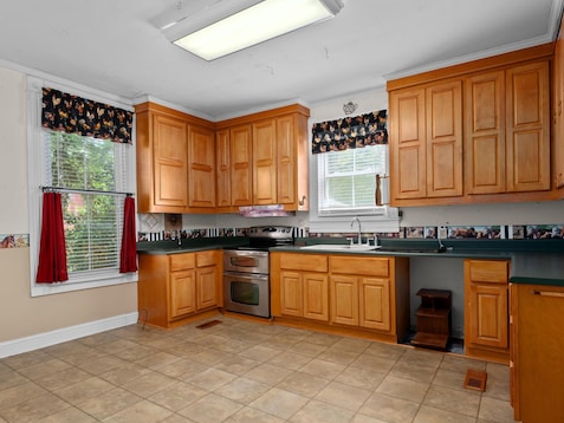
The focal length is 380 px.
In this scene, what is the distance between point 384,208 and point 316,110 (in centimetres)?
150

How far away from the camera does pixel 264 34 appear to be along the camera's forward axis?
282 centimetres

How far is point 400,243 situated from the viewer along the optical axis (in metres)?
3.93

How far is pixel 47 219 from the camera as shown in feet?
11.9

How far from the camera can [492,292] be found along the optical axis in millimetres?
3022

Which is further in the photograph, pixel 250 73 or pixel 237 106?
pixel 237 106

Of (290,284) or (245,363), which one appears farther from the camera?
(290,284)

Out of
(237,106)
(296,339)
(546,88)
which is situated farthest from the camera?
(237,106)

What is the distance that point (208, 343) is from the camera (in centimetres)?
364

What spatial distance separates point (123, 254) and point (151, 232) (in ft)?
1.51

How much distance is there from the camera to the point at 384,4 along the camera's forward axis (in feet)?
8.62

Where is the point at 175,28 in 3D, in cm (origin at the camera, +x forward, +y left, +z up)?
(277, 76, 131)

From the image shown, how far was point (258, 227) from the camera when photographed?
5.22 metres

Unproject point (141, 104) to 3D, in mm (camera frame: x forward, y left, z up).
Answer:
(4421, 1615, 1229)

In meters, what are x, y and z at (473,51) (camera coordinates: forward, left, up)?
(3.32, -1.67, 1.40)

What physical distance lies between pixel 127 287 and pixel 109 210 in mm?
901

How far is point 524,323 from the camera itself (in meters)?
2.00

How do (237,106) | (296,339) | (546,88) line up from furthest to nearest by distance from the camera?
(237,106)
(296,339)
(546,88)

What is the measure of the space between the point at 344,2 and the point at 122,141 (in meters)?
2.86

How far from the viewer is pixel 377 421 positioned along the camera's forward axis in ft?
7.31

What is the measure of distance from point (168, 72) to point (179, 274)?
6.94ft

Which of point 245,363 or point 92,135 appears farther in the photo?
point 92,135

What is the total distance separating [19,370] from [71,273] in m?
1.04
